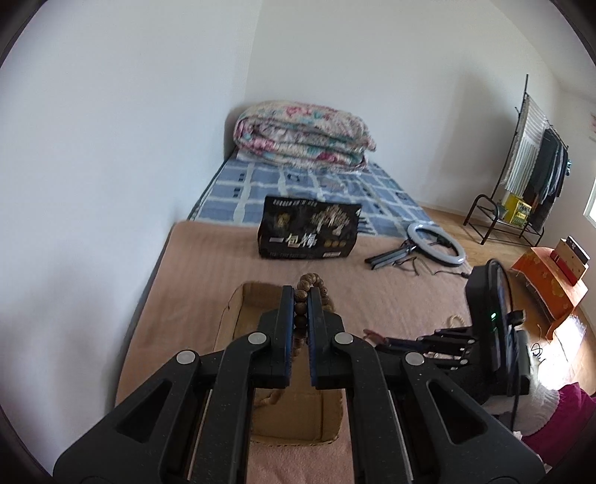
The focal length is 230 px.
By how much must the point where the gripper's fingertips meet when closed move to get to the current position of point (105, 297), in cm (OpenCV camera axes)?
(-30.7, 6.5, 12.9)

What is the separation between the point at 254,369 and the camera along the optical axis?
6.6 centimetres

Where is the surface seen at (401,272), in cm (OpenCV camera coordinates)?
(28.6, 10.4, 58.8)

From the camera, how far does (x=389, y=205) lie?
995 millimetres

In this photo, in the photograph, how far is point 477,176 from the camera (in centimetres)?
176.9

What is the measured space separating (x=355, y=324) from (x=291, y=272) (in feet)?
0.61

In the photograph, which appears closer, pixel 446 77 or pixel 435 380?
pixel 435 380

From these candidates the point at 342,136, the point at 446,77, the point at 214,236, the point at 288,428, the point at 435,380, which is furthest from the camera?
the point at 446,77

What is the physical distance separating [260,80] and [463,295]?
1.60 meters

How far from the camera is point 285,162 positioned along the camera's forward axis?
44.74 inches

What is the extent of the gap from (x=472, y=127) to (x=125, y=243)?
2.44m

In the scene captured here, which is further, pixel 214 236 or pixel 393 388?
pixel 214 236

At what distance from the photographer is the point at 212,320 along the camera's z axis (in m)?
0.38

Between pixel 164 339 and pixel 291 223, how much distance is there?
1.168 feet

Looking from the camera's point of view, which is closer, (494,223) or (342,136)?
(342,136)

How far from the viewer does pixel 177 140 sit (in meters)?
0.49

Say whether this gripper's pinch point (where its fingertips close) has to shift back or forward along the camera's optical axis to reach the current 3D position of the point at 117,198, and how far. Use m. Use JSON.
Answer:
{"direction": "forward", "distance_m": 0.156}

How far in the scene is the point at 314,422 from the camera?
25.1cm

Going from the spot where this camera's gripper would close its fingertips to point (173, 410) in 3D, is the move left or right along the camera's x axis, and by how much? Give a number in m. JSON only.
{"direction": "left", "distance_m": 0.033}

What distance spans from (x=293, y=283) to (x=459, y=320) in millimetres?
441

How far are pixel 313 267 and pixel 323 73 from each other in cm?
138.0

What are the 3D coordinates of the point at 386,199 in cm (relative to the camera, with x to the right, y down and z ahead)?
(42.3, -17.2, 104.8)

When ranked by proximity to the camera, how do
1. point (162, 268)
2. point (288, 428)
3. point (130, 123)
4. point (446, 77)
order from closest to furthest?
point (288, 428), point (130, 123), point (162, 268), point (446, 77)

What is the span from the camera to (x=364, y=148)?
1130 millimetres

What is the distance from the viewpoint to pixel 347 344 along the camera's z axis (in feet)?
0.24

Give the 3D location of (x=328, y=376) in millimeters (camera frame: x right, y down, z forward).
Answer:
(10, 47, 66)

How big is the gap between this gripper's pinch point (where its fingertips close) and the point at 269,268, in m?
0.40
